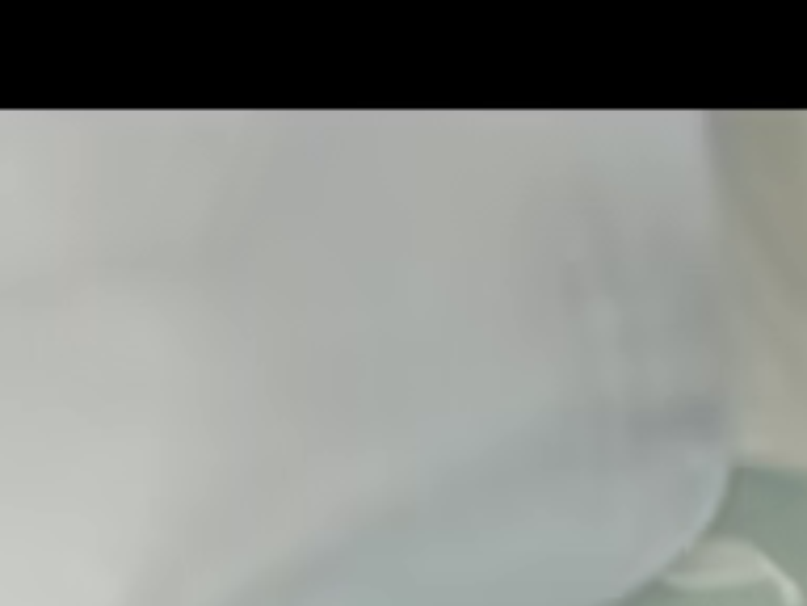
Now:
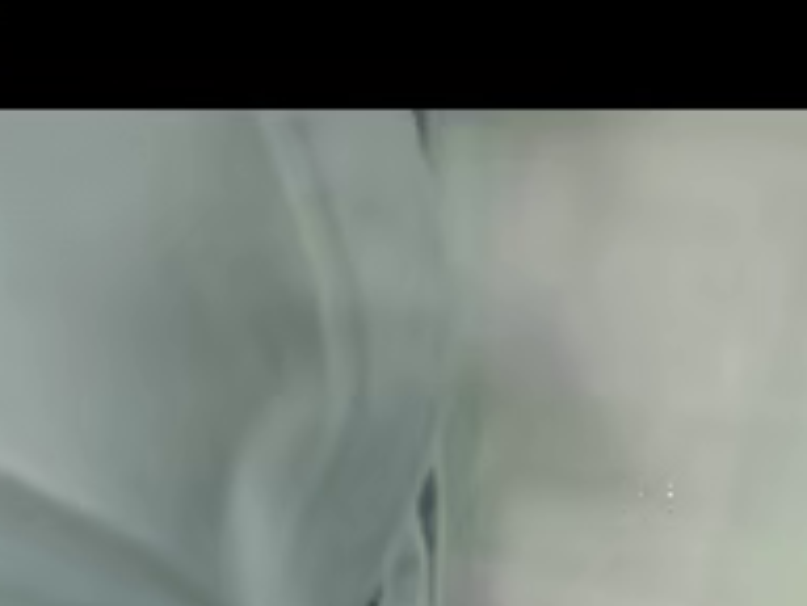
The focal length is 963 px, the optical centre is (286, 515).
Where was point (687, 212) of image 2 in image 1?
out of view
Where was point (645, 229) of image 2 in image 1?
out of view
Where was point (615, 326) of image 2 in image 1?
out of view
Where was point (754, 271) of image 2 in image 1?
out of view
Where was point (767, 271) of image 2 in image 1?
out of view
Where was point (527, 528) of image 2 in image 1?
out of view
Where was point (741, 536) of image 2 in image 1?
out of view
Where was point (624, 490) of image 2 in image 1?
out of view
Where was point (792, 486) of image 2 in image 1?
out of view
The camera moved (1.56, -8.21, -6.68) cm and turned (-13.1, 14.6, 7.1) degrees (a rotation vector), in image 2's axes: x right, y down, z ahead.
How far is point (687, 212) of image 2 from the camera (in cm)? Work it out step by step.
In image 1: out of view, so can't triangulate
Estimated depth ≈ 12.9 cm
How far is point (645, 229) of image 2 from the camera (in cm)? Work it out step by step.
In image 1: out of view, so can't triangulate
Estimated depth ≈ 13.2 cm
